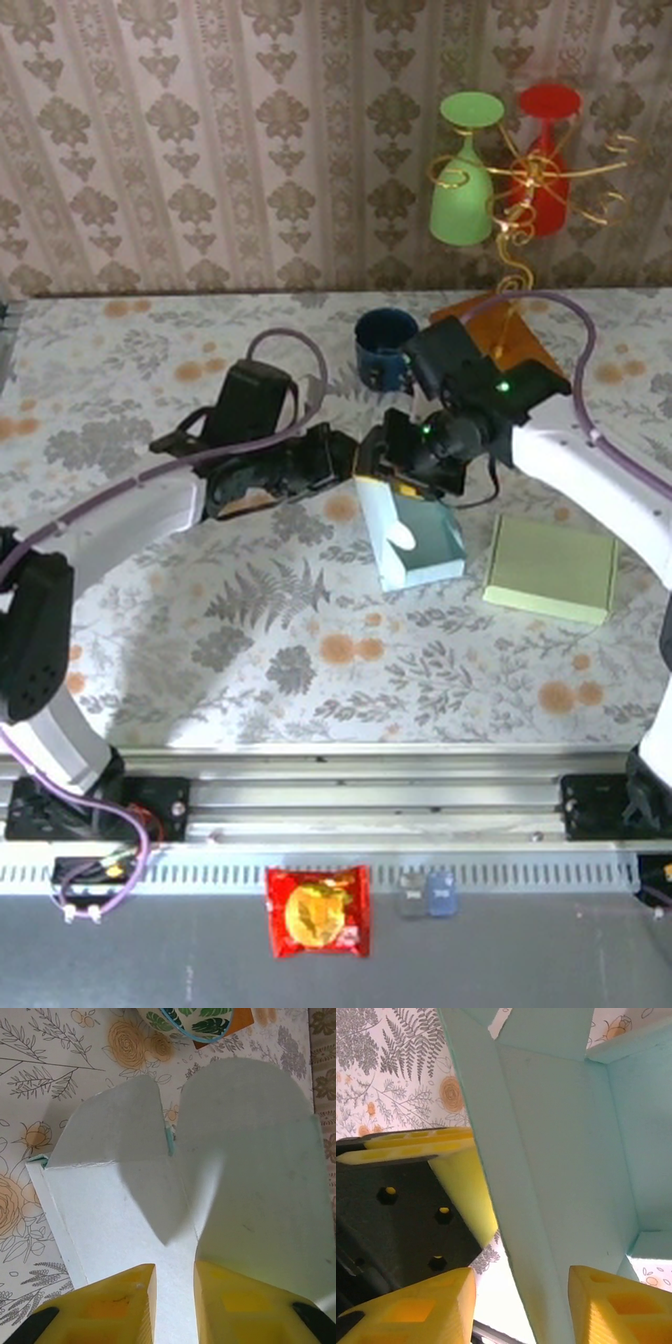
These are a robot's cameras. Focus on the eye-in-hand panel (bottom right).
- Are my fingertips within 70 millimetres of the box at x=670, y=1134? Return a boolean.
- False
